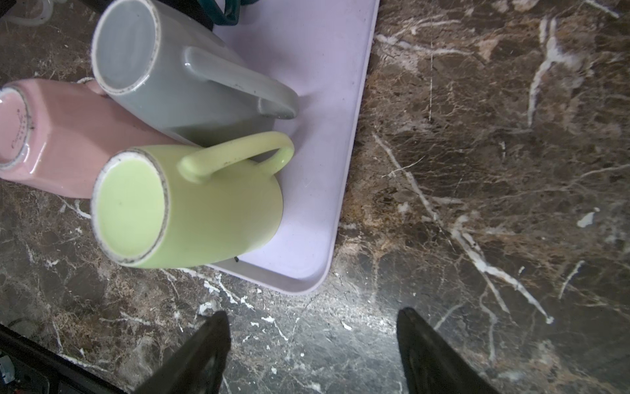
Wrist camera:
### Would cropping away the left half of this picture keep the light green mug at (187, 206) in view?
no

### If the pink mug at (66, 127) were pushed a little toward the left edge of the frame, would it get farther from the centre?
yes

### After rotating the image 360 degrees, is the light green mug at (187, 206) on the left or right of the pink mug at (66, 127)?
right

